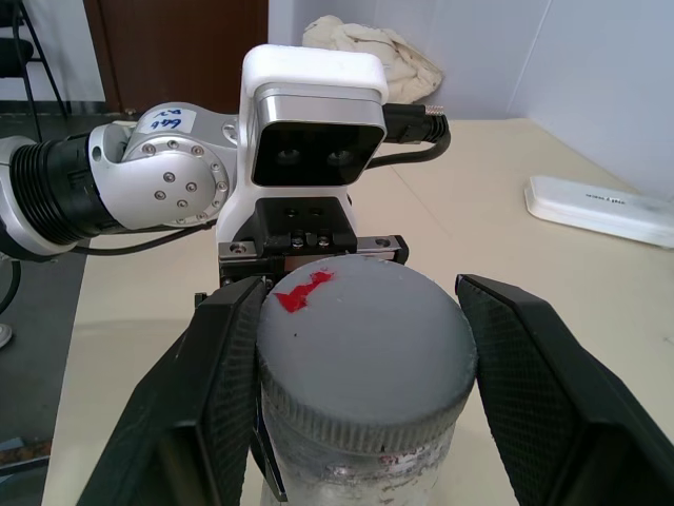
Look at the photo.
**Let's figure out how wide the grey ribbed lid is. (in m) Round it.**
0.05 m

**Estimate the camera's range to the grey ribbed lid. (in m) Round it.**
0.09 m

